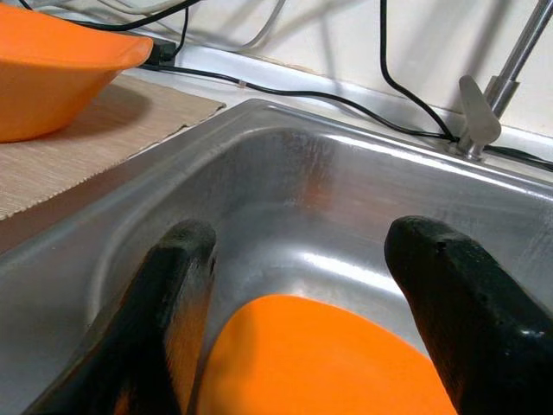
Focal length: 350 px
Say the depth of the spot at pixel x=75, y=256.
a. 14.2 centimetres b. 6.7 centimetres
a.

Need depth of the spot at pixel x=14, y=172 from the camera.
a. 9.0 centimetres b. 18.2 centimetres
b.

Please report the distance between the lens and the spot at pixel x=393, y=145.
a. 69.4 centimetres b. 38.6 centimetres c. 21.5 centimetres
b.

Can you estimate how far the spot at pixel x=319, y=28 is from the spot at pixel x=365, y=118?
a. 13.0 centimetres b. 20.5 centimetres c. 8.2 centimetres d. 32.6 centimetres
a.

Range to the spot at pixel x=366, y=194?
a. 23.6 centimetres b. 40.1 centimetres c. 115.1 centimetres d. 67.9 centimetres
b.

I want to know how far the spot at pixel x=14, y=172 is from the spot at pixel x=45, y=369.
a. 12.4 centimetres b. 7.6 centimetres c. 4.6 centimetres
a.

